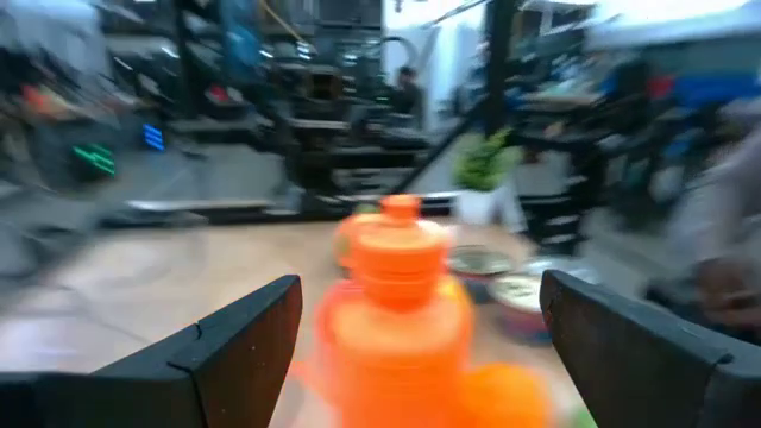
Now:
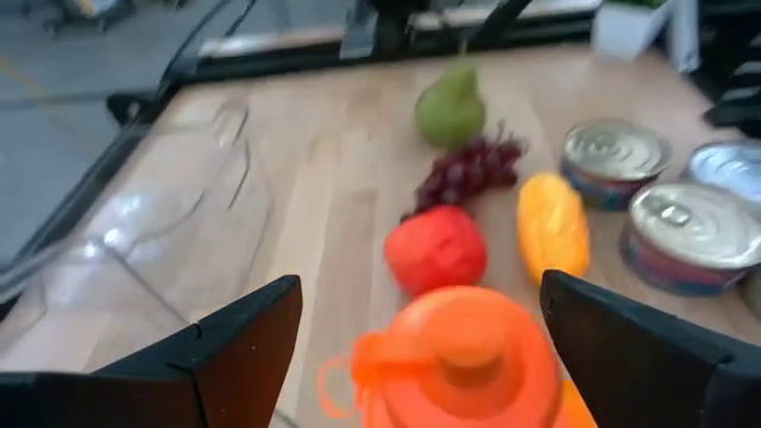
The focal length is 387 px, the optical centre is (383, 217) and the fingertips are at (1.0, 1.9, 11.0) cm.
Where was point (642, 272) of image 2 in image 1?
[512, 332]
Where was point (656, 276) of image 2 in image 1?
[521, 331]
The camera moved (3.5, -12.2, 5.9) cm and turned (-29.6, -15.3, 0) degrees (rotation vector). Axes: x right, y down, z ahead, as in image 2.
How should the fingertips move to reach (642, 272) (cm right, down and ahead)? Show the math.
Match in image 1: (512, 332)
Lens distortion: small
With the camera's turn undone = (512, 332) rotated by (29.6, 15.3, 0) degrees = (639, 128)
Disparity in y = 128 - 272 = -144 px
Pixels from centre = 128 - 217 = -89 px
Depth = (focal length · move down - pixels from centre · move ahead) / disparity = (387 · (-12.2) - (-89) · 5.9) / (-144) = (-4721.4 - (-525.1)) / (-144) = -4196.3 / (-144) = 29.1 cm
Right of the camera ≈ 19.7 cm
Down from the camera ≈ 4.2 cm
Offset = (right, down, depth) - fingertips = (19.7, 4.2, 29.1) - (1.0, 1.9, 11.0) = (18.7, 2.3, 18.1) cm
Between the fingers? no
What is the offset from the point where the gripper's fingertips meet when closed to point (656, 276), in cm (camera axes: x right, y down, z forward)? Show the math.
Match in image 1: (521, 331)
Lens distortion: small
With the camera's turn undone = (521, 331) rotated by (29.6, 15.3, 0) degrees = (651, 127)
Disparity in y = 127 - 276 = -149 px
Pixels from centre = 127 - 217 = -90 px
Depth = (focal length · move down - pixels from centre · move ahead) / disparity = (387 · (-12.2) - (-90) · 5.9) / (-149) = (-4721.4 - (-531)) / (-149) = -4190.4 / (-149) = 28.1 cm
Right of the camera ≈ 20.1 cm
Down from the camera ≈ 4.3 cm
Offset = (right, down, depth) - fingertips = (20.1, 4.3, 28.1) - (1.0, 1.9, 11.0) = (19.1, 2.4, 17.1) cm
Between the fingers? no
